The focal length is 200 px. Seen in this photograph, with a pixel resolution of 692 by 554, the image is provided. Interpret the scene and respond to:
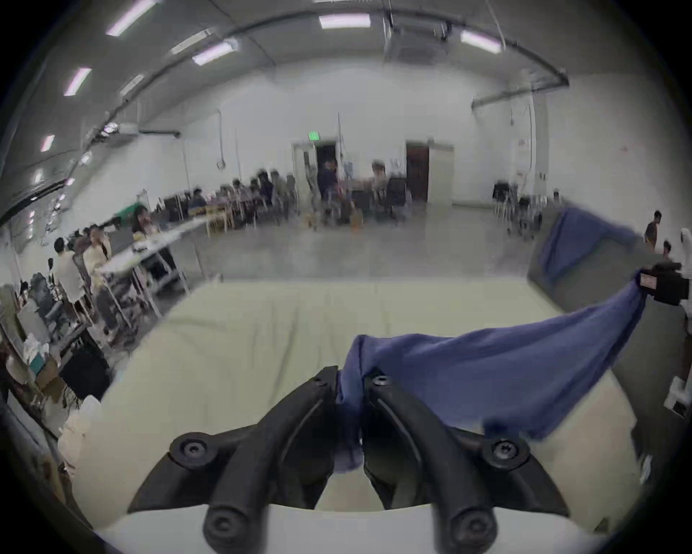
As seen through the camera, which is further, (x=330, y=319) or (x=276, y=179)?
(x=276, y=179)

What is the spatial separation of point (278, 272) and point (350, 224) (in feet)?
6.540

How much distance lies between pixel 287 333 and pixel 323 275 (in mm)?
1495

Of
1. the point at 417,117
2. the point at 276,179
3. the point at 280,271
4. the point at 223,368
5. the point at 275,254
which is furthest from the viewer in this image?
the point at 417,117

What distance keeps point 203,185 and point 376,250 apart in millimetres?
7254

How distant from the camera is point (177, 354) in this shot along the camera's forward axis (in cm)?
56.7

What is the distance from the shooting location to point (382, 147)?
5.475 m

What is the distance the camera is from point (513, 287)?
2.853 feet

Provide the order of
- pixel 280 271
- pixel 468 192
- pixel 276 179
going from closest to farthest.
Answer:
pixel 280 271, pixel 276 179, pixel 468 192

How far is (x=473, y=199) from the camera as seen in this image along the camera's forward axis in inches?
234.81

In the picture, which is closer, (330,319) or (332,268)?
(330,319)

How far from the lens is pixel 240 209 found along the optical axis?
425.2 centimetres

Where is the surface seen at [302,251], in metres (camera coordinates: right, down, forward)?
(-0.606, -0.360, 2.811)

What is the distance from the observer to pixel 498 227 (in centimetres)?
401.2

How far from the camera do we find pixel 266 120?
503.4cm

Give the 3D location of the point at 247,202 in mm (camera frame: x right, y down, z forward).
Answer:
(-2245, -1716, 4123)

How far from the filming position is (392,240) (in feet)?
10.116

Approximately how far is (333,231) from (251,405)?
3.397 meters

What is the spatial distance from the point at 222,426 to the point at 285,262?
2274 mm

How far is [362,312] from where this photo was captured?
78.9cm

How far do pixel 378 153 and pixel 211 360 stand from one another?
6.649 m

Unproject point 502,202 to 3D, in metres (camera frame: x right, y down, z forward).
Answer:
(4.649, -2.250, 4.698)

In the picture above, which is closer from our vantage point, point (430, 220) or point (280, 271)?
point (280, 271)
